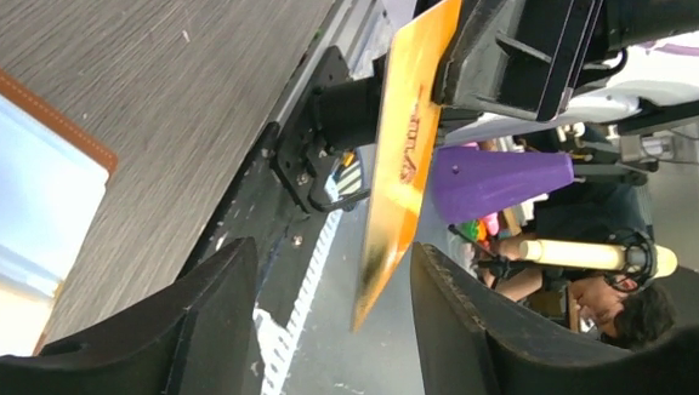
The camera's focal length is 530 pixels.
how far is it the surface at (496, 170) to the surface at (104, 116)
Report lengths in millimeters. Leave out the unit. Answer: 621
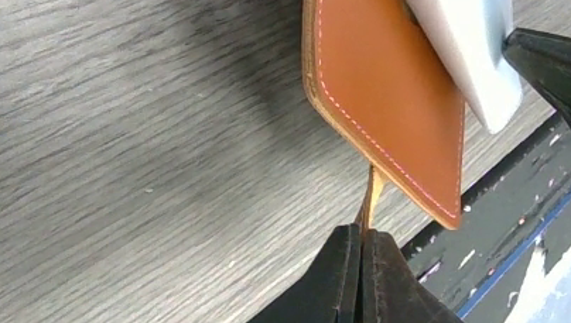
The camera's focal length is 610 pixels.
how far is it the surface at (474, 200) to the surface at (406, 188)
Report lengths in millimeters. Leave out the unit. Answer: 128
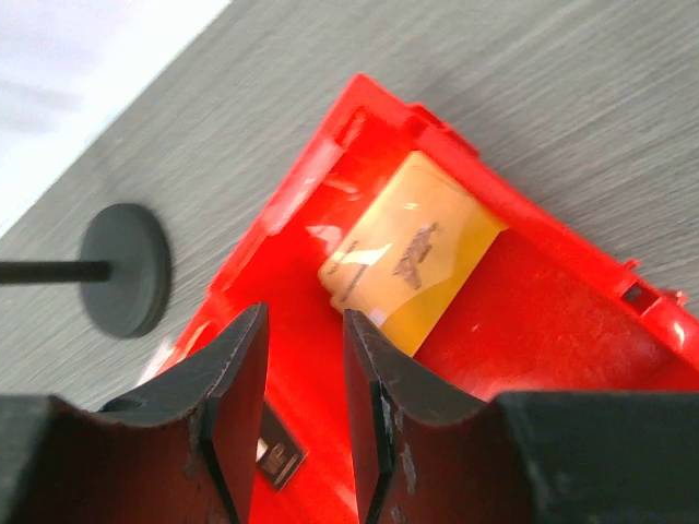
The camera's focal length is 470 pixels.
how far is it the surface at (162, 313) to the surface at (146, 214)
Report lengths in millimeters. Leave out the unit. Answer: 78
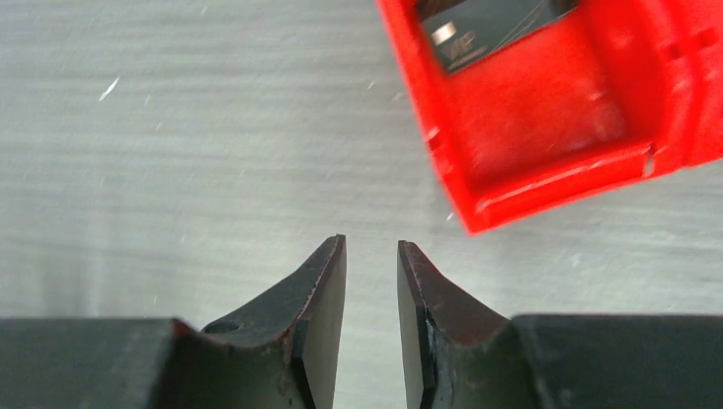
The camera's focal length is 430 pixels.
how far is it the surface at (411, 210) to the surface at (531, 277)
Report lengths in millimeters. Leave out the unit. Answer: 91
